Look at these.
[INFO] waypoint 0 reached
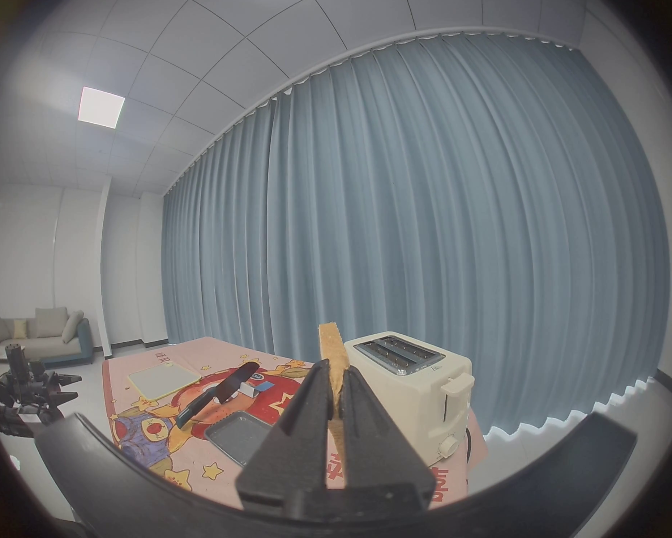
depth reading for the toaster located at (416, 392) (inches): 7.2
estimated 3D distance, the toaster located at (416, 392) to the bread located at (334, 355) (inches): 6.3
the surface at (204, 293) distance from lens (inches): 72.7
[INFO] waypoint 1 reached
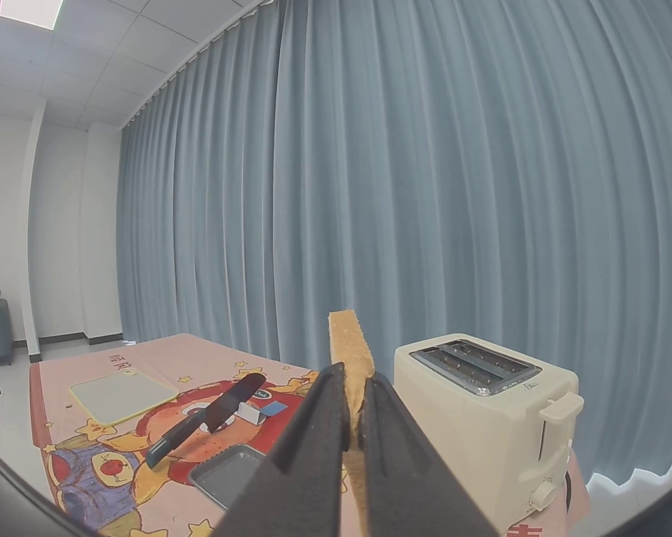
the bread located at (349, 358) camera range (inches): 3.9
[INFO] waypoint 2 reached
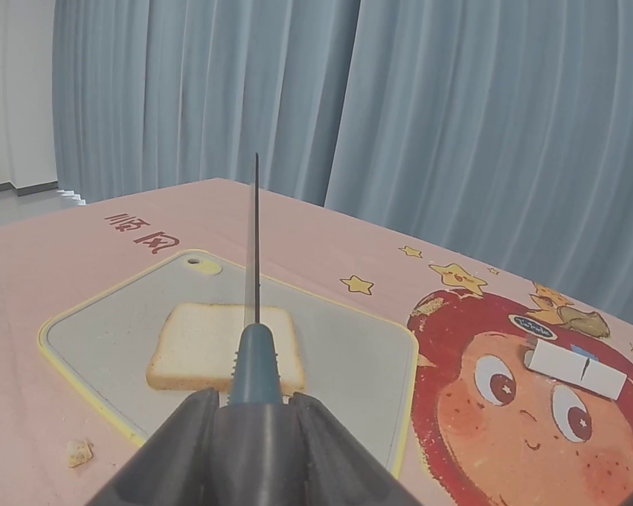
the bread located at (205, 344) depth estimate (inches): 7.1
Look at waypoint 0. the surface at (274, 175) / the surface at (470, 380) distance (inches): 61.2
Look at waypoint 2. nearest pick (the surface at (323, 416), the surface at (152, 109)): surface at (323, 416)
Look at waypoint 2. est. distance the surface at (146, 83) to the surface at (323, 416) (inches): 73.3
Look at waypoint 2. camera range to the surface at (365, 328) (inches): 10.1
